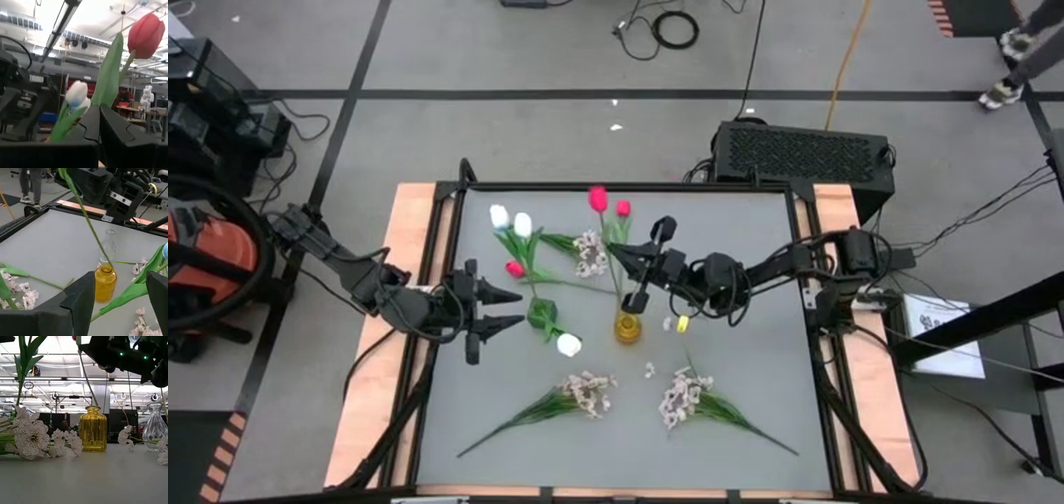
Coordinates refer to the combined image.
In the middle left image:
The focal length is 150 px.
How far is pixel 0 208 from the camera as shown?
2.83 meters

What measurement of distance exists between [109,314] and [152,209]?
3.66m

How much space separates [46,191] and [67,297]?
393.7 centimetres

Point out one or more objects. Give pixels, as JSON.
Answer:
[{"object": "clear glass vase", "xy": [108, 244]}]

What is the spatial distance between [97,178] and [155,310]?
0.23m

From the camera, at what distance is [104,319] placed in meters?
0.35

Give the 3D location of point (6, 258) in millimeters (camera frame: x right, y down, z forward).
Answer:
(-237, 19, 503)

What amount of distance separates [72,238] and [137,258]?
0.27m

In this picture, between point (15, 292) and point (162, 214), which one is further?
point (162, 214)

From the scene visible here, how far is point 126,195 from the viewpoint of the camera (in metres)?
0.26

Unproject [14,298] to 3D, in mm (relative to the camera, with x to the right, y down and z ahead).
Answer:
(-160, 107, 377)

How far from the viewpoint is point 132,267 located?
502mm

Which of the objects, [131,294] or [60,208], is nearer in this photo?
[131,294]

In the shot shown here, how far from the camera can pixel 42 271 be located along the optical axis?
1.531 feet

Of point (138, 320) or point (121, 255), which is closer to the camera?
point (138, 320)

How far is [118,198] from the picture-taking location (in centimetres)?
26.2

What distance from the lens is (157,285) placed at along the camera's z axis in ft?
0.27

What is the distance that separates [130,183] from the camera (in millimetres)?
249
